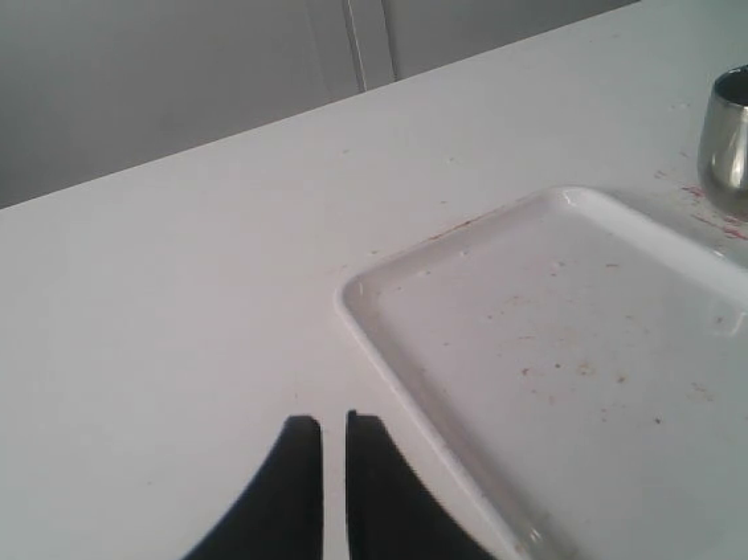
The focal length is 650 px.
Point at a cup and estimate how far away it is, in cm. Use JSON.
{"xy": [731, 130], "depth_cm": 42.0}
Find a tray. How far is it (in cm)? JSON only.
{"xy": [563, 372], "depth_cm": 39.4}
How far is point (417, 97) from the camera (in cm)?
69.4
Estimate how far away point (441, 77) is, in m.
0.72
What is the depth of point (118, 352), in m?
0.48
